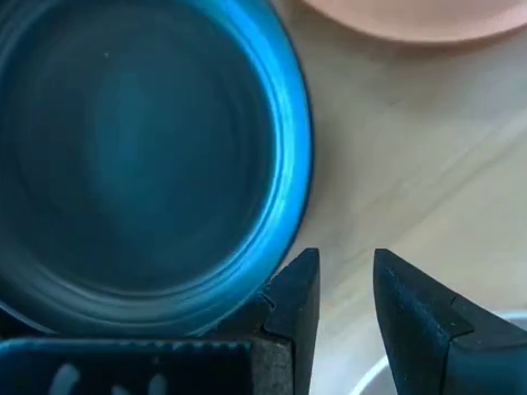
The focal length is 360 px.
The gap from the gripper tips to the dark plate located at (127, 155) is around 14 cm.
